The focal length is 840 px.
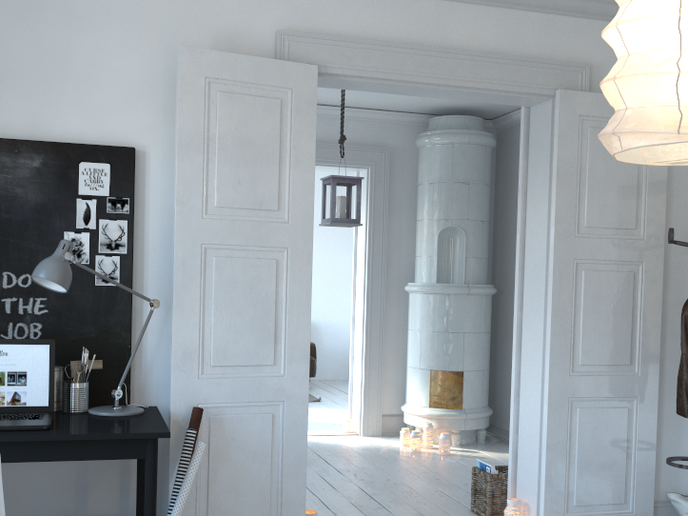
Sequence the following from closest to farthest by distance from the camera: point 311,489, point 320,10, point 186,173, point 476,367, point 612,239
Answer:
1. point 186,173
2. point 320,10
3. point 612,239
4. point 311,489
5. point 476,367

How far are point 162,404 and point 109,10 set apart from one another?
70.3 inches

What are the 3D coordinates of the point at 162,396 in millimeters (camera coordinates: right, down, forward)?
(-839, 639, 3848)

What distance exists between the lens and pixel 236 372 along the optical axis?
3.83 meters

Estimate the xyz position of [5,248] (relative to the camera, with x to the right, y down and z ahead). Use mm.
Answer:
(-1460, -39, 3612)

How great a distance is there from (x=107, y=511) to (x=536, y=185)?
2.74 m

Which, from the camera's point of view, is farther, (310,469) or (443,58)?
(310,469)

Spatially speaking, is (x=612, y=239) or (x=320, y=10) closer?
(x=320, y=10)

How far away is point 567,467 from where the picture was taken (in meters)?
4.36

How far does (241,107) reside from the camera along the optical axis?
385 cm

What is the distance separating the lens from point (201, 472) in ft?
12.3

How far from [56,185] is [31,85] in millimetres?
453

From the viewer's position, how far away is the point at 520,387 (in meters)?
4.66

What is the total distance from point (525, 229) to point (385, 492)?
190 cm

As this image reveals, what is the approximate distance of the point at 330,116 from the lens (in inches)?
286

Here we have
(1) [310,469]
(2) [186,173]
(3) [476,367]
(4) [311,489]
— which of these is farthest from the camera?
(3) [476,367]

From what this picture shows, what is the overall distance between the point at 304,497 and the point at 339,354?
24.4ft

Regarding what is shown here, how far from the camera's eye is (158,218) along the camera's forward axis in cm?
386

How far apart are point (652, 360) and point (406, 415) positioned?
9.63 feet

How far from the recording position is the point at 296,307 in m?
3.95

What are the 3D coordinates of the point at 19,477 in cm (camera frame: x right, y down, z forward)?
(-144, 97, 366)

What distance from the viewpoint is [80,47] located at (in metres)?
3.78

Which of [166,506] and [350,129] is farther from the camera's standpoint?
[350,129]
